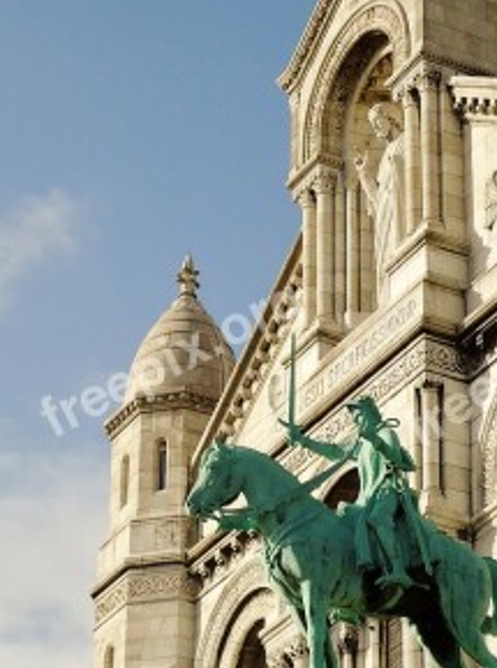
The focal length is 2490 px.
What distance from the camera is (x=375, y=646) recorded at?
130 feet

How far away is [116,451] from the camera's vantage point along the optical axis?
49.4 metres

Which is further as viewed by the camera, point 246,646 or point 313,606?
point 246,646

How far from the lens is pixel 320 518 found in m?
30.1

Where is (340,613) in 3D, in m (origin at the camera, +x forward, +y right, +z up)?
(30.31, 1.13, -3.41)

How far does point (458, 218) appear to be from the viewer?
4138 cm

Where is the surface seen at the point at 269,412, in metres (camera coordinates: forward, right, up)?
(45.86, 0.38, -1.45)

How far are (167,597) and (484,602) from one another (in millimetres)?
16286

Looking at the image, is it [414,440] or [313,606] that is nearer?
[313,606]

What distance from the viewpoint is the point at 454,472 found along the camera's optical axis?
38.5m

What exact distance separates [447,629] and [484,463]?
817 centimetres

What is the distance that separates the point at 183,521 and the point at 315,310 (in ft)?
17.7

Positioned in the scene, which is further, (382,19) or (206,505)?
(382,19)

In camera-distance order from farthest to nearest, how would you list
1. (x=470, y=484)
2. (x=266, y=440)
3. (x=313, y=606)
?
(x=266, y=440) > (x=470, y=484) > (x=313, y=606)

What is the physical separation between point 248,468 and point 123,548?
666 inches

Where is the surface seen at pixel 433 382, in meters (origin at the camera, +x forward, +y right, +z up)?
(39.41, 2.92, -0.77)

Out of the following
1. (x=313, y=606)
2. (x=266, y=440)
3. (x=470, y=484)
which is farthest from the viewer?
(x=266, y=440)

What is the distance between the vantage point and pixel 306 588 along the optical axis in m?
29.7

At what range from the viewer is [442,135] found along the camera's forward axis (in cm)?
4225

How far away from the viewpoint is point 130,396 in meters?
49.1

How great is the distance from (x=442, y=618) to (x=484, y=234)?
37.6ft

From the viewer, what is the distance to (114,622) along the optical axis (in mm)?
46446

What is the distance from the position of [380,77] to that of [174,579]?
10.1 m
